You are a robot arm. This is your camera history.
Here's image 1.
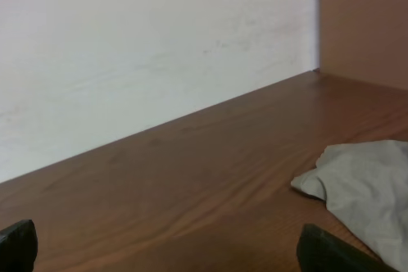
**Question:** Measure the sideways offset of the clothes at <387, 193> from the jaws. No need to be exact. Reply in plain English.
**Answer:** Close to 22 cm to the right.

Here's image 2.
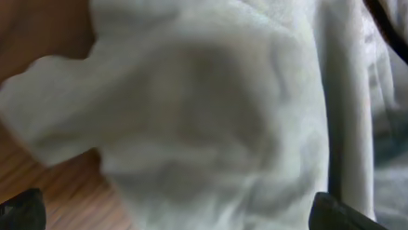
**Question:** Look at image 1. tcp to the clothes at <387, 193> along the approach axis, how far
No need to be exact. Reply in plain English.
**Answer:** Around 15 cm forward.

